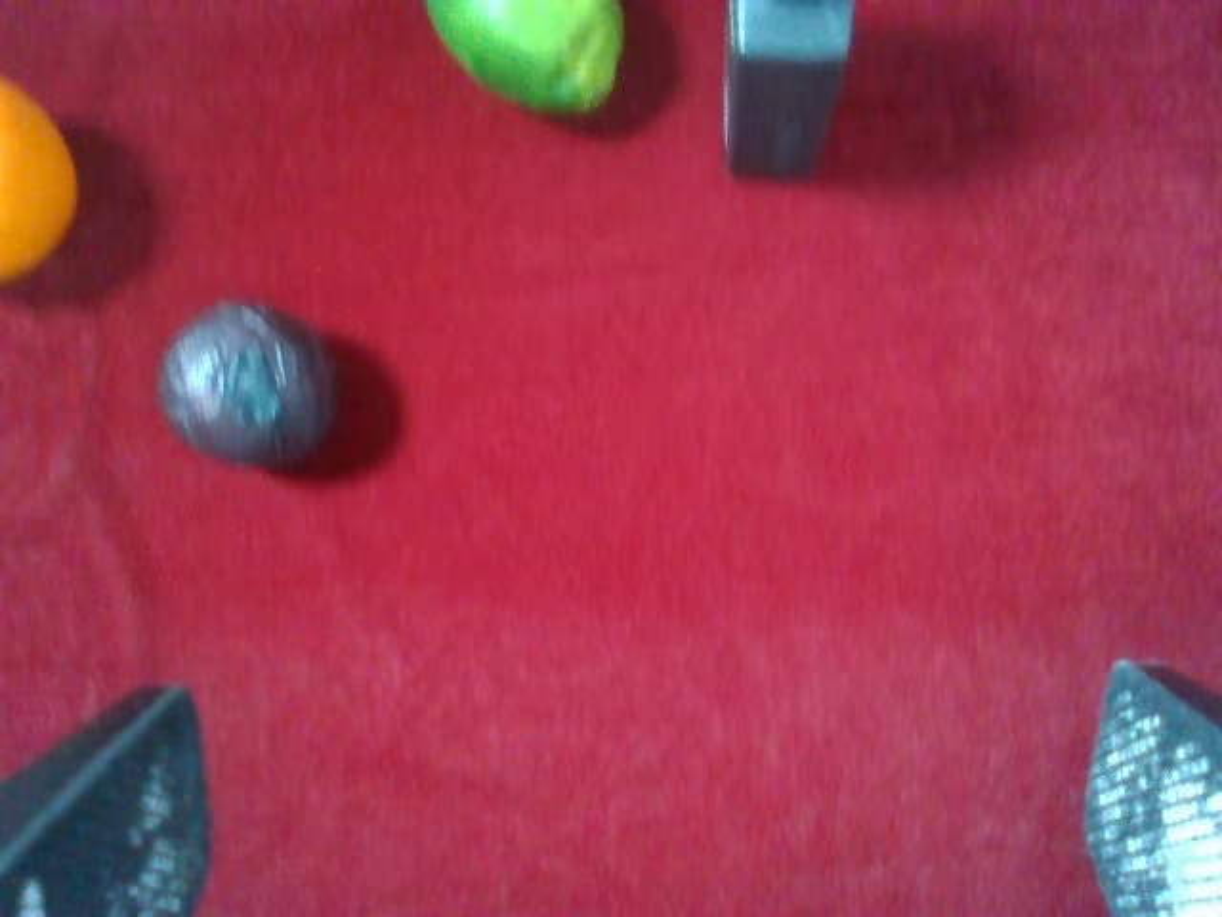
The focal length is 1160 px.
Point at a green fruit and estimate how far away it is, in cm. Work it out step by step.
Pixel: (545, 56)
Edges: (455, 57), (619, 57)
Apparent span = 619 - 455 = 164 px
Physical span ≈ 5.9 cm
Distance from the camera = focal length × physical span / apparent span = 1160 × 5.9 / 164 = 41.7 cm
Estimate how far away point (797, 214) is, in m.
0.439
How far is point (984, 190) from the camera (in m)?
0.436
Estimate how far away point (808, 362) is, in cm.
43.2
